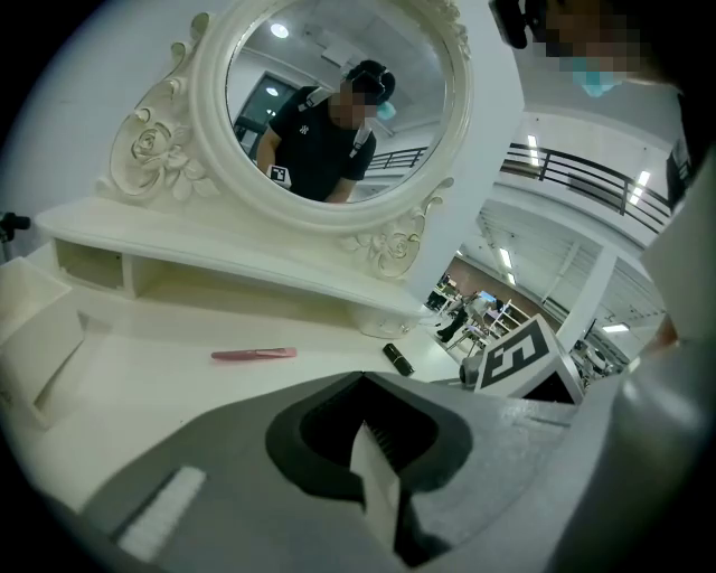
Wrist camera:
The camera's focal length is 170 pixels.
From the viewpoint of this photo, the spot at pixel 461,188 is 418mm away.
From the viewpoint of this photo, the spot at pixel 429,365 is 358mm away.
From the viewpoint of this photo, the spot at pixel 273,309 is 270mm away.
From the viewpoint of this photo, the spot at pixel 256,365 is 170mm away.
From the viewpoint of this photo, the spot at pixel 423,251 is 462mm away.
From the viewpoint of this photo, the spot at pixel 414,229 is 393mm away.
